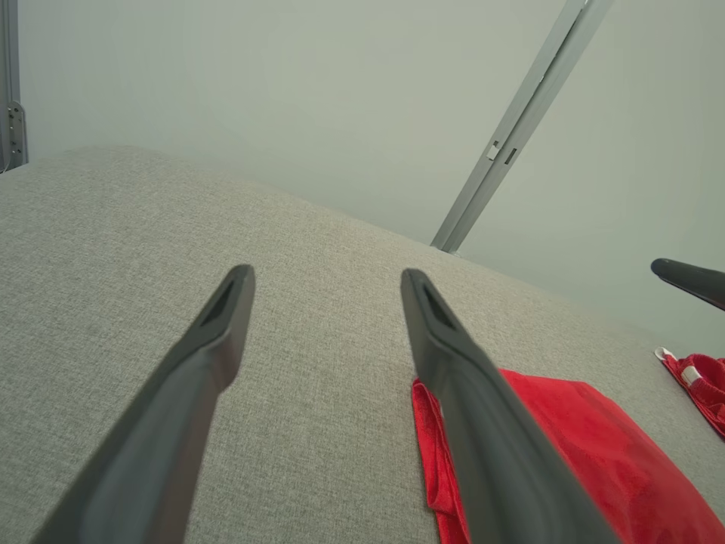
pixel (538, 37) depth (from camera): 24.3 in
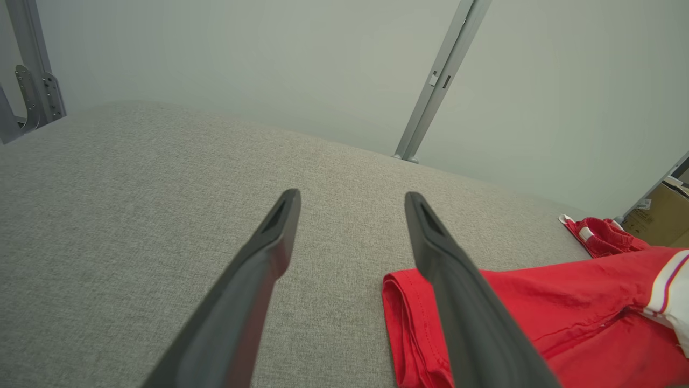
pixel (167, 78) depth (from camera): 22.6 in
